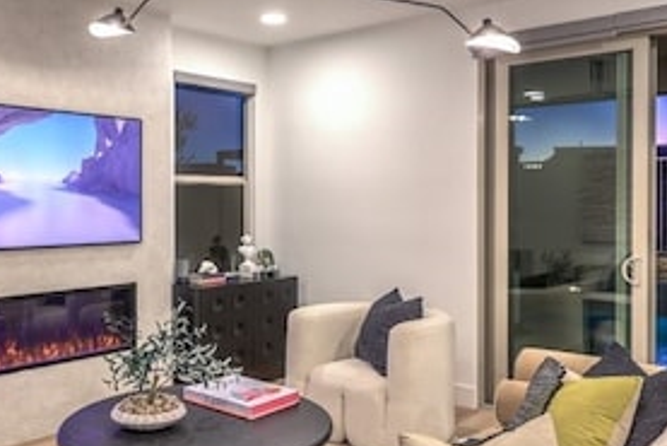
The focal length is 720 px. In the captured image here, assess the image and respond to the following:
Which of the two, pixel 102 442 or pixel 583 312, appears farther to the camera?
pixel 583 312

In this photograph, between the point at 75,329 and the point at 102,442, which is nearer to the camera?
the point at 102,442

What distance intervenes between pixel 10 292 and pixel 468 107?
3.12 metres

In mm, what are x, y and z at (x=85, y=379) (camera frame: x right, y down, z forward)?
(-1574, 988, 4431)

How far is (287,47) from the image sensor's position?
5883mm

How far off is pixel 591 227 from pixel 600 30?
1167 millimetres

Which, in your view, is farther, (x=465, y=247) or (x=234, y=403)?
(x=465, y=247)

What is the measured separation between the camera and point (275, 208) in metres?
6.03

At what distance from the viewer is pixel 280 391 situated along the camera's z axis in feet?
11.0

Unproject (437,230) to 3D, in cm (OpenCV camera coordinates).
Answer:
(70, 5, 505)

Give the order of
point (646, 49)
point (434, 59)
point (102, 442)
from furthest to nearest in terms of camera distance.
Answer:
1. point (434, 59)
2. point (646, 49)
3. point (102, 442)

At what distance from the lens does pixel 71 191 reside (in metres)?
4.31

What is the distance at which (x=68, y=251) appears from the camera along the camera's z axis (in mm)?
4319

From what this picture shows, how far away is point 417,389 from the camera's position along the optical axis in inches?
153

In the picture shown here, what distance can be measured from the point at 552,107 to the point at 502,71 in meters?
0.42

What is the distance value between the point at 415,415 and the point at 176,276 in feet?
7.20

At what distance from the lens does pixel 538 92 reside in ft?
15.5

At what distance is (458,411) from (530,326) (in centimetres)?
73

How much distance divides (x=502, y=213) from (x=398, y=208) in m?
0.75

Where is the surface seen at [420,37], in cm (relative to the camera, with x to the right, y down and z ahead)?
(59, -130, 512)

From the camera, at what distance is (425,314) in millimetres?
4289

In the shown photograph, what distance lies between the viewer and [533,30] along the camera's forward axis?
15.0 feet

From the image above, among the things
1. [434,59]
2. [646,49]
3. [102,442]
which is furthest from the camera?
[434,59]
